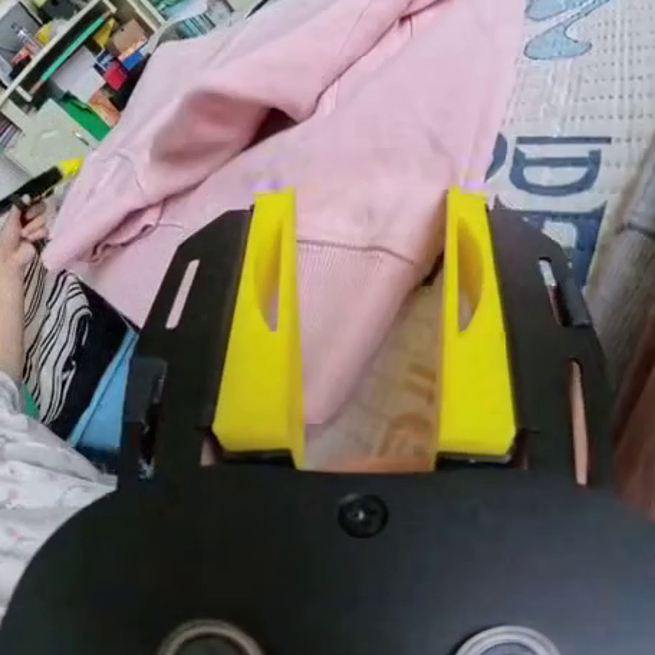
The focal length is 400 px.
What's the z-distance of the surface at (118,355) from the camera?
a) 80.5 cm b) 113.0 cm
b
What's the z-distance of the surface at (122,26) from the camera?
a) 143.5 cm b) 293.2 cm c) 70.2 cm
b
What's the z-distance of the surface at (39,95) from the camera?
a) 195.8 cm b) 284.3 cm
b
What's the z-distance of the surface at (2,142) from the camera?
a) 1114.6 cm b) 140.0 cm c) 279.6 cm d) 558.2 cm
c
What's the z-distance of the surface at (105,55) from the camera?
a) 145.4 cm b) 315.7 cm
b
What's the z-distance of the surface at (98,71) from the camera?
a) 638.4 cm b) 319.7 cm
b
